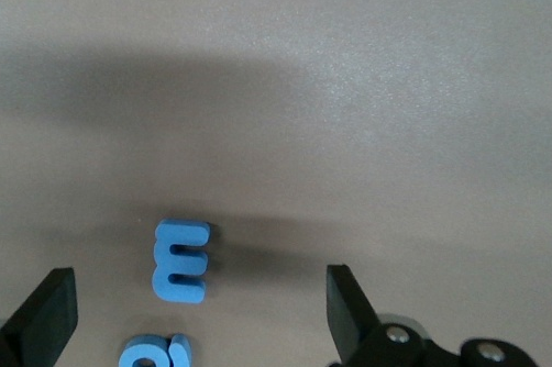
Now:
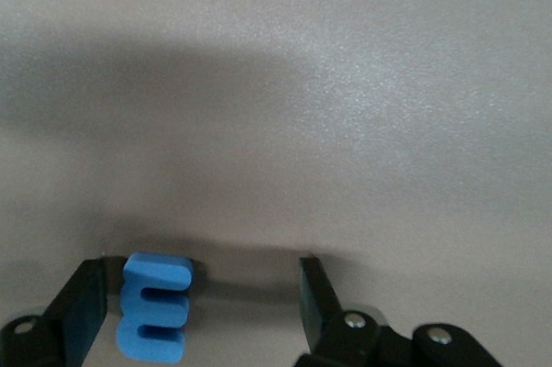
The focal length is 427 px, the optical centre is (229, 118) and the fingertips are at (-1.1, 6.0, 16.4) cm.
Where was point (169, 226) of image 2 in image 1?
[190, 198]
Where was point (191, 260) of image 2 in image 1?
[208, 223]
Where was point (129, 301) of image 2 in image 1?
[161, 255]
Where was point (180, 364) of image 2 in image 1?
[203, 304]
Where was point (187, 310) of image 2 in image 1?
[206, 262]
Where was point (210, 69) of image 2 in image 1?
[216, 73]
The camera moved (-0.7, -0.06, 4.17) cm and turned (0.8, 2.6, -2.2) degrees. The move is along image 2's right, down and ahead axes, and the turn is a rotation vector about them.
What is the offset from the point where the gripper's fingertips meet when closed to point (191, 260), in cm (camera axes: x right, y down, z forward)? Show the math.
Same point in image 1: (208, 223)
Lens distortion: small
Without the rotation = (208, 223) rotated by (-0.8, -2.6, 2.2) degrees = (184, 228)
Parallax in y = 228 − 260 = -32 px
Pixels from centre = 228 − 118 = 110 px
Depth = (focal length × move down − pixels from centre × move ahead) ÷ parallax = (427 × (-0.06) − 110 × 4.17) ÷ (-32) = (-25.62 − 458.7) ÷ (-32) = -484.32 ÷ (-32) = 15.1 cm
Right of the camera = (x − centre x) × depth ÷ focal length = (191 − 229) × 15.1 ÷ 427 = -1.3 cm
Down from the camera = (y − centre y) × depth ÷ focal length = (260 − 118) × 15.1 ÷ 427 = 5.0 cm
Offset = (right, down, depth) − fingertips = (-1.3, 5.0, 15.1) − (-1.1, 6.0, 16.4) = (-0.2, -1.0, -1.3) cm
Between the fingers? maybe
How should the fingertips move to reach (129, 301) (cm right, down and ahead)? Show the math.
Same point in image 1: (161, 255)
Lens distortion: small
Without the rotation = (161, 255) rotated by (-0.8, -2.6, 2.2) degrees = (135, 260)
Parallax in y = 260 − 301 = -41 px
Pixels from centre = 260 − 118 = 142 px
Depth = (focal length × move down − pixels from centre × move ahead) ÷ parallax = (427 × (-0.06) − 142 × 4.17) ÷ (-41) = (-25.62 − 592.14) ÷ (-41) = -617.76 ÷ (-41) = 15.1 cm
Right of the camera = (x − centre x) × depth ÷ focal length = (129 − 229) × 15.1 ÷ 427 = -3.5 cm
Down from the camera = (y − centre y) × depth ÷ focal length = (301 − 118) × 15.1 ÷ 427 = 6.5 cm
Offset = (right, down, depth) − fingertips = (-3.5, 6.5, 15.1) − (-1.1, 6.0, 16.4) = (-2.4, 0.5, -1.3) cm
Between the fingers? maybe
